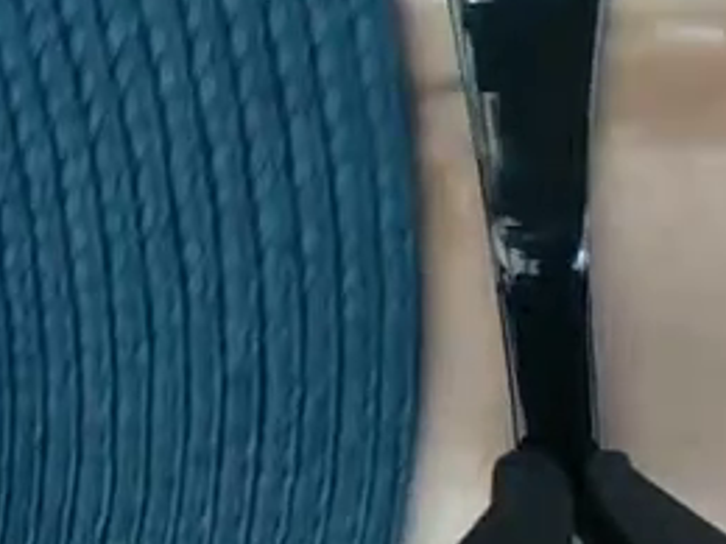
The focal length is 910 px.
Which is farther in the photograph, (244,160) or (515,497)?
(244,160)

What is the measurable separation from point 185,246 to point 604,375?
0.176 feet

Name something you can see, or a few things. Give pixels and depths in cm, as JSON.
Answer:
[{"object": "narrow stretch", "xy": [548, 397], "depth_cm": 10.7}, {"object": "dark knife", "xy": [534, 244], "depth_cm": 10.3}]

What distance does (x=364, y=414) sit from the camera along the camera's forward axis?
0.114 m

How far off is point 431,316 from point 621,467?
0.096 ft

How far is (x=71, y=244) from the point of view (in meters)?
0.121

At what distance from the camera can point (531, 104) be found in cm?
10.0

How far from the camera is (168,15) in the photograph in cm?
10.9

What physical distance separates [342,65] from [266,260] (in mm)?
25

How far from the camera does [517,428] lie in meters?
0.110

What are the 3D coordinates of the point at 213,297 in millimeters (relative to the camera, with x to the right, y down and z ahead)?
(-18, 3, 117)

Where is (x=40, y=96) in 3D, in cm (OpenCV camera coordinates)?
(-3.8, -2.1, 11.6)

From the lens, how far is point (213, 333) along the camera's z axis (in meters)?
0.118

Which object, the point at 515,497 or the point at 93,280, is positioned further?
the point at 93,280

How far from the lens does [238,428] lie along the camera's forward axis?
0.395ft

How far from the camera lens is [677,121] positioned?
9.6cm
